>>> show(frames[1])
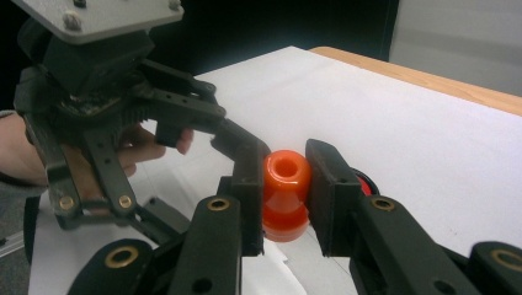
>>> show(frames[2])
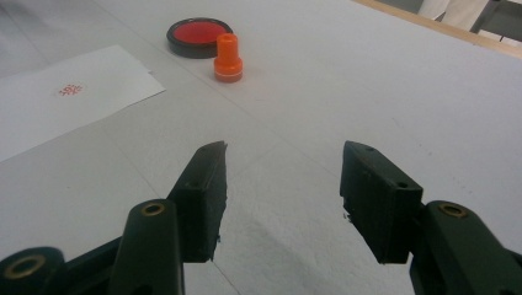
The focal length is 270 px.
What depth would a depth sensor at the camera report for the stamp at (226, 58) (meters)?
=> 0.229 m
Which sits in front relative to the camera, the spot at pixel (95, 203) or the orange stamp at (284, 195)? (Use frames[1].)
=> the orange stamp at (284, 195)
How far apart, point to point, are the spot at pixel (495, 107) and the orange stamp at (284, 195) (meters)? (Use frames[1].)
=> 0.422 m
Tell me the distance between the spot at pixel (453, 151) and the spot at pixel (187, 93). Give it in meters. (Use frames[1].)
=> 0.267 m
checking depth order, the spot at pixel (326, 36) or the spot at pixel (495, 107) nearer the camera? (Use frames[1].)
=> the spot at pixel (495, 107)
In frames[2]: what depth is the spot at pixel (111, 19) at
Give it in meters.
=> 0.318 m
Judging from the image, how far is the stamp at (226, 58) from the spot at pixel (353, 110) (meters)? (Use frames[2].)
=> 0.116 m
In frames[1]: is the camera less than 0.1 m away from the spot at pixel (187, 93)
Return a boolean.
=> false
